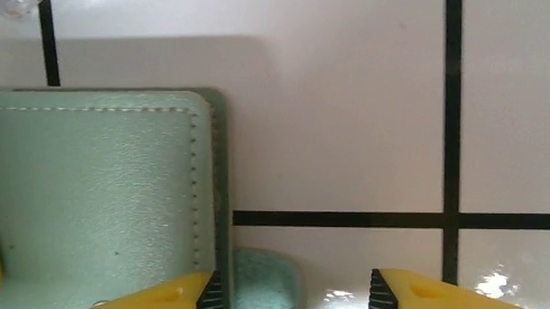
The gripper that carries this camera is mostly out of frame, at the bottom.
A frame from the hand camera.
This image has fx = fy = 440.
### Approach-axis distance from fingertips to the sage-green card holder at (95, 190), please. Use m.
Approx. 0.021 metres

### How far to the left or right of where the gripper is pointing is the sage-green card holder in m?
Left: 0.048 metres

